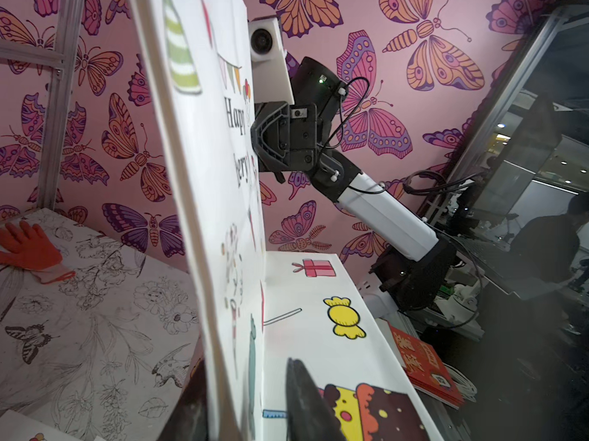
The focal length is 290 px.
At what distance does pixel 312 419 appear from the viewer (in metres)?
0.07

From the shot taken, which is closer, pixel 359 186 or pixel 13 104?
pixel 359 186

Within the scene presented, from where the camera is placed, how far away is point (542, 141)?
0.65 metres

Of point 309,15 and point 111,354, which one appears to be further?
point 309,15

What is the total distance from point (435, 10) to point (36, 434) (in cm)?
99.6

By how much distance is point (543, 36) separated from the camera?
2.053 ft

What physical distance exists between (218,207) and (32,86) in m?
0.86

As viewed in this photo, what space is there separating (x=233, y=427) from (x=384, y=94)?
729mm

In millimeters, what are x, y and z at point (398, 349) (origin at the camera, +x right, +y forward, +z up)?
(293, 901, -351)

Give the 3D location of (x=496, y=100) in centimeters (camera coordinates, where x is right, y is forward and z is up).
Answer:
(41.9, 66.9, 24.0)

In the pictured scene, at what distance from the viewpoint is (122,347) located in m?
0.53

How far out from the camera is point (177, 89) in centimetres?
5.7

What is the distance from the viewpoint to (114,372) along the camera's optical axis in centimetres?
48.8

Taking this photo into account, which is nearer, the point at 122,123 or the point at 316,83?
the point at 316,83

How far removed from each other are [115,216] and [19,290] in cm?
31.4

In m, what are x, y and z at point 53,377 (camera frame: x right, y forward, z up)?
(-0.401, 0.432, -0.245)

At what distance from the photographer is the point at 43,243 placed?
62.4cm

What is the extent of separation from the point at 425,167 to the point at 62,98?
3.087 feet

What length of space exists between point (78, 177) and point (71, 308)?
39.5cm

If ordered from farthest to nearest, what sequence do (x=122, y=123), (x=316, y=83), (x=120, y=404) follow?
(x=122, y=123) > (x=120, y=404) > (x=316, y=83)

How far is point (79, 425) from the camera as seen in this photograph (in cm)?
40.2

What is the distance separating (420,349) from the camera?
0.96 metres

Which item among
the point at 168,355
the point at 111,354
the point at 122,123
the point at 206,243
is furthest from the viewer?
the point at 122,123
